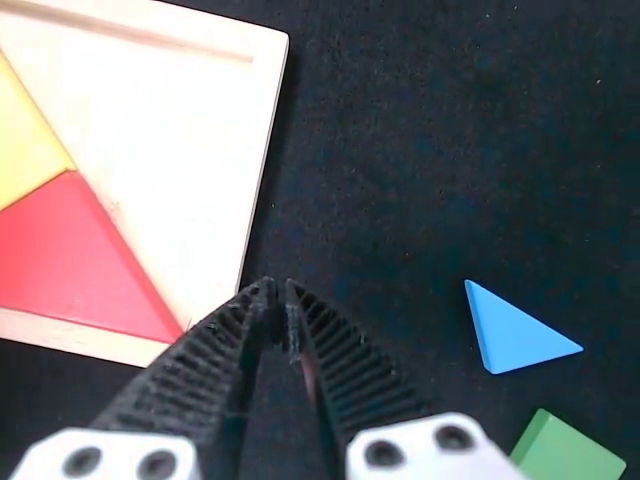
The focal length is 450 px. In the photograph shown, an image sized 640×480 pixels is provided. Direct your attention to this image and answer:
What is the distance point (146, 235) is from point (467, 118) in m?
0.122

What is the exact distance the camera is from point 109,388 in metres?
0.160

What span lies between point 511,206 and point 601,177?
0.118 feet

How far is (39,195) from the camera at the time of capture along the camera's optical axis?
15.4 centimetres

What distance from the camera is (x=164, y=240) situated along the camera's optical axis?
15.9cm

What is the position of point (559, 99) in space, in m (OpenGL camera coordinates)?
(0.090, 0.049, -0.168)

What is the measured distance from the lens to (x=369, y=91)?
16.4cm

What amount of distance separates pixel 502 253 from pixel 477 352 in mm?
38

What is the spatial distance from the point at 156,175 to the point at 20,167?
4.5 cm

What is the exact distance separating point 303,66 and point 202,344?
0.105 meters

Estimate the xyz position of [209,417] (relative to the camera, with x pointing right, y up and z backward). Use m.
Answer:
(-0.019, -0.034, -0.084)

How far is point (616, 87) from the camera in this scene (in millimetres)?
169

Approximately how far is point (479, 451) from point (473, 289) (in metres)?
0.090

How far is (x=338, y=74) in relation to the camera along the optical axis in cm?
16.3

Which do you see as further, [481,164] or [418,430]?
[481,164]

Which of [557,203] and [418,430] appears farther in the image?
[557,203]

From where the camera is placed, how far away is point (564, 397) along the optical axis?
0.170 metres

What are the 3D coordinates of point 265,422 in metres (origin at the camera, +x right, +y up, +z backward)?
(-0.018, -0.068, -0.164)

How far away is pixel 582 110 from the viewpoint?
6.64 inches

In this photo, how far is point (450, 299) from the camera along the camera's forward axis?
0.167 meters
